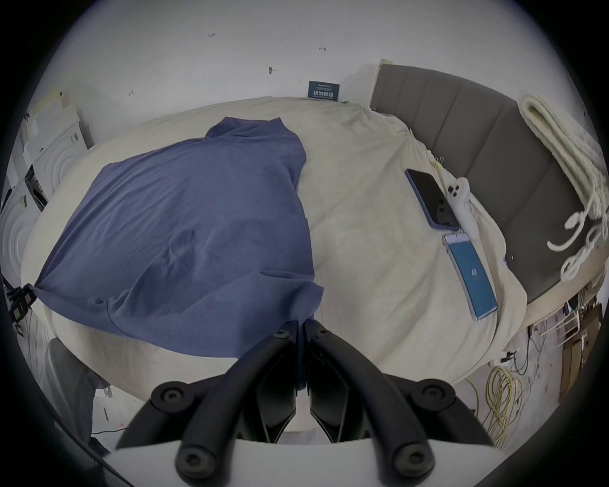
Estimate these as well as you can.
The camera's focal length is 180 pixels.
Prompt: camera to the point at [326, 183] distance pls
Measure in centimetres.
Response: 29.1

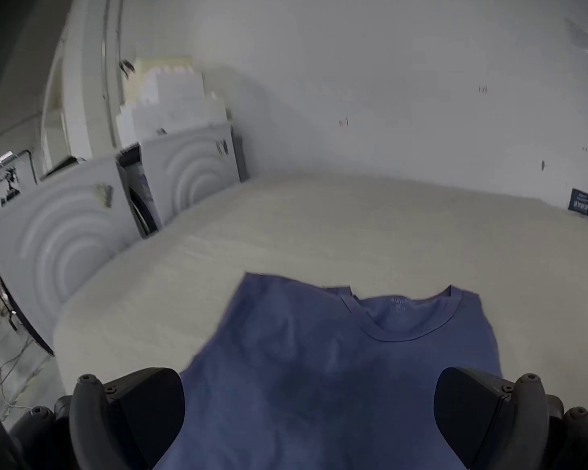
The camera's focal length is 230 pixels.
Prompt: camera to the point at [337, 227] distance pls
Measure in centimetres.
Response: 53.9

